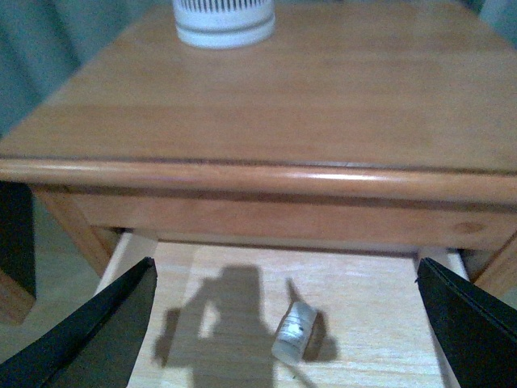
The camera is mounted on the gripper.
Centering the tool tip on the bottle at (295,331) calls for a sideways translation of 2.7 cm right.
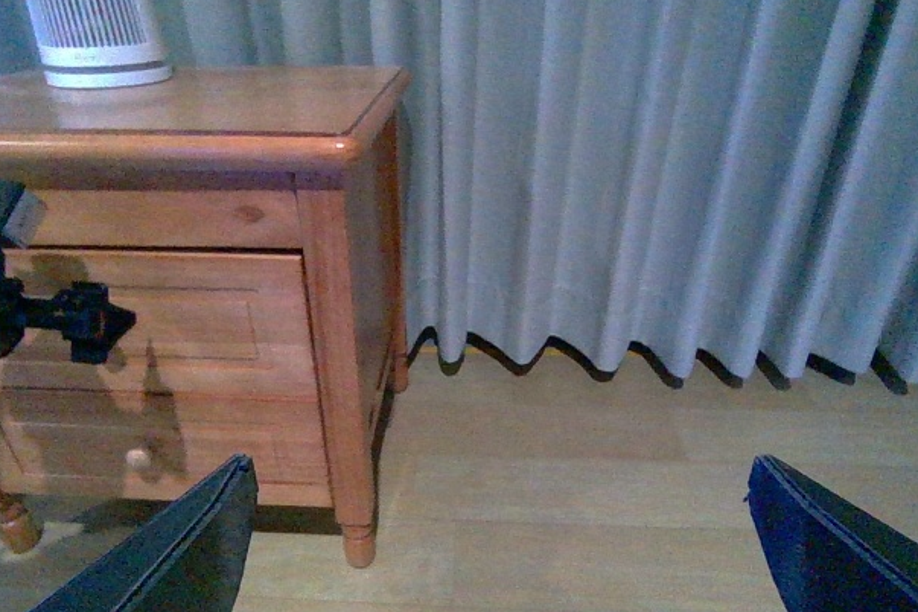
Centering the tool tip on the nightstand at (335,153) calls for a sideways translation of 9.3 cm left.
